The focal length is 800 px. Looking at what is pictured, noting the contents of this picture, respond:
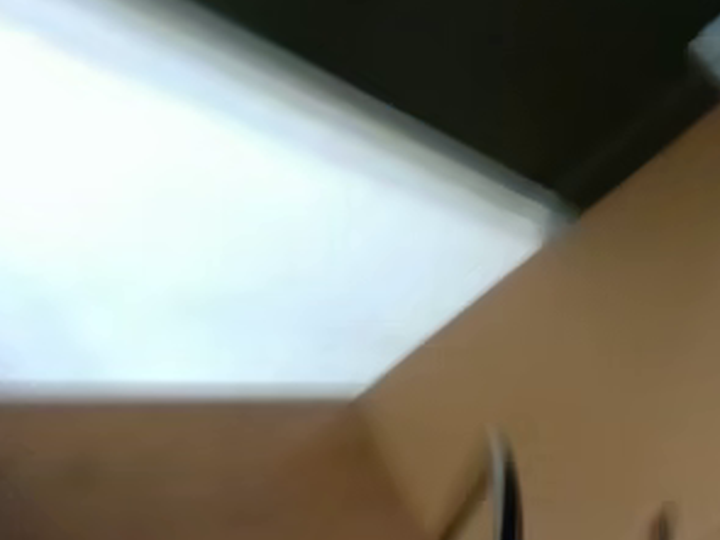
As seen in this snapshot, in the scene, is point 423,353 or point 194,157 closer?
point 194,157

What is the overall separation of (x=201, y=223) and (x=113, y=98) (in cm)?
16.0

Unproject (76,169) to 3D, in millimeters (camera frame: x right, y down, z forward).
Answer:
(-184, -65, 575)

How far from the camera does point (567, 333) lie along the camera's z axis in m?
0.991

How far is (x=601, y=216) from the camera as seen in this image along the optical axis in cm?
98.7

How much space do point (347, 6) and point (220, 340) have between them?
0.358 meters

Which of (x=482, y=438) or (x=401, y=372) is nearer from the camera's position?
(x=482, y=438)

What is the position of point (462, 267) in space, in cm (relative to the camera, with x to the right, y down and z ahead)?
(12.8, -0.3, 97.4)

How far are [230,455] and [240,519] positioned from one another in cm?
8.0

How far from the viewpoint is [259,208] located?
69.5cm

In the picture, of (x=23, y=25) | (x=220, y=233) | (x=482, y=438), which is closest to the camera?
(x=23, y=25)

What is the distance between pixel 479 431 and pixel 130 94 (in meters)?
0.665

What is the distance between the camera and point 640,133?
38.32 inches

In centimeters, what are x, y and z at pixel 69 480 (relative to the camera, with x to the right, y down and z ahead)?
(-25.1, 18.6, 74.5)

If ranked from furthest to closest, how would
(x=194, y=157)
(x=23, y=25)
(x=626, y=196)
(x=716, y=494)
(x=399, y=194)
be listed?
(x=626, y=196) → (x=716, y=494) → (x=399, y=194) → (x=194, y=157) → (x=23, y=25)

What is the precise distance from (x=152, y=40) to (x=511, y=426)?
680 mm

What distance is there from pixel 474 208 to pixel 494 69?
0.497 ft

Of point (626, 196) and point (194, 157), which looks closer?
point (194, 157)

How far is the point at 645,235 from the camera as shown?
3.115 ft

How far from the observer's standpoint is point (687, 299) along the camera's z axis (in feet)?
2.983

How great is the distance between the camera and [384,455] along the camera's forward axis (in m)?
1.116

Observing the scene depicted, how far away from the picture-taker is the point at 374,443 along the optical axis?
3.694ft

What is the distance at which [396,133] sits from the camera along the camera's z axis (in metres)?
0.746
